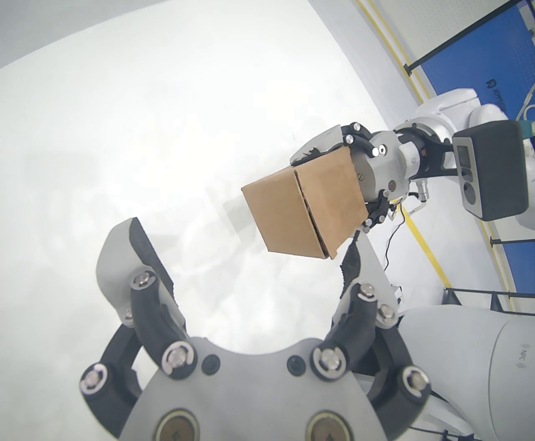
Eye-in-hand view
Planning a pinch grasp on the cardboard: how wide is it?

10.8 cm.

